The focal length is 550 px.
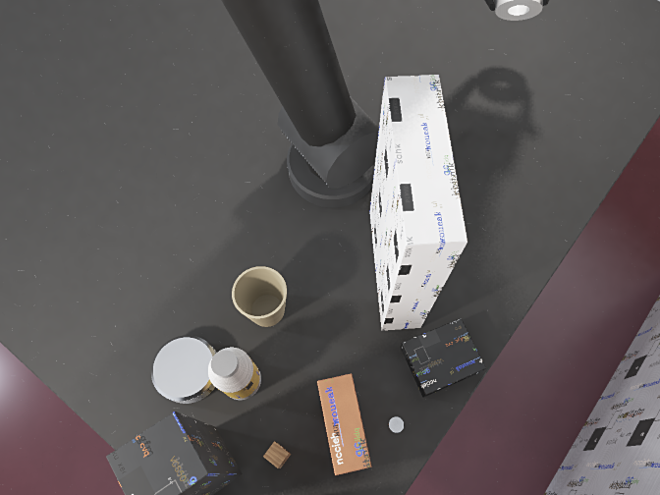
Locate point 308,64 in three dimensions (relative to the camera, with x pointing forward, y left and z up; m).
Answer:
(0.553, 0.021, 0.184)

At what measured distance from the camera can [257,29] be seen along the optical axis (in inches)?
19.37

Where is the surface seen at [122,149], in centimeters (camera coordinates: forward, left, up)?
(88.7, 32.9, 15.5)

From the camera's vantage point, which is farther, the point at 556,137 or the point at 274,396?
the point at 556,137

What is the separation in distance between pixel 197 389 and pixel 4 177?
0.47m

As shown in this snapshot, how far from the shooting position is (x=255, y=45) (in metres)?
0.52

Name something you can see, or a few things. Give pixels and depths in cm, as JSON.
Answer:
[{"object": "box", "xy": [344, 424], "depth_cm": 56.7}, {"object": "block", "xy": [277, 455], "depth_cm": 67.8}, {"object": "bottle", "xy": [234, 373], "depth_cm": 63.7}]

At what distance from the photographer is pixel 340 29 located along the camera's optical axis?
38.46 inches

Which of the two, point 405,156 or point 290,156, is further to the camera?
point 290,156

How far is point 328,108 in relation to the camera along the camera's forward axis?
64.0 centimetres

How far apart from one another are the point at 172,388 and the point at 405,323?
31.3 centimetres

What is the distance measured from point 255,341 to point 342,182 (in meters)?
0.25

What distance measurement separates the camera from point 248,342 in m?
0.77

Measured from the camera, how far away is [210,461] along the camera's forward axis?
1.853ft

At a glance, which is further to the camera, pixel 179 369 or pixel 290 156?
pixel 290 156

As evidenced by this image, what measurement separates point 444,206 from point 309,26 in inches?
8.24

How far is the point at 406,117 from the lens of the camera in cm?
53.2

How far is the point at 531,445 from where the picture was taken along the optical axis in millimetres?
1326
